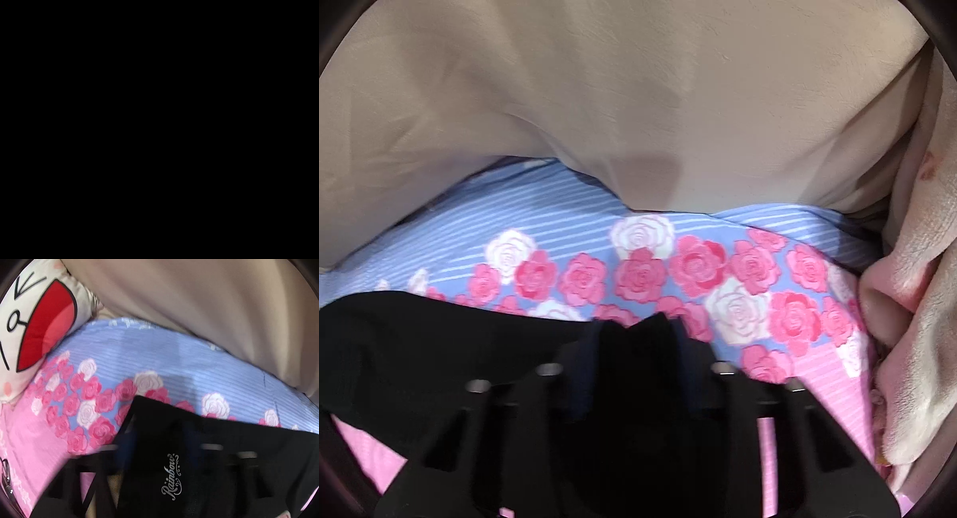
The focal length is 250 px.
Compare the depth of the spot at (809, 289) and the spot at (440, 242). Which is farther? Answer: the spot at (440, 242)
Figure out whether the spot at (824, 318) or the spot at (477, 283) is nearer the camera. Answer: the spot at (824, 318)
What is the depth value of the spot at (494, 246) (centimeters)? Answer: 16.3 cm
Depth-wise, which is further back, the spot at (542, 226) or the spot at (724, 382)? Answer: the spot at (542, 226)
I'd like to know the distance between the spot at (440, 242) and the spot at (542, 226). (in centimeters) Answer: 10.9 cm
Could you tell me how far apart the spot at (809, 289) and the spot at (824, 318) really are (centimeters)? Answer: 2.3 cm
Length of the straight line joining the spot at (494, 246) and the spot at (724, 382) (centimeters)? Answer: 17.3 cm
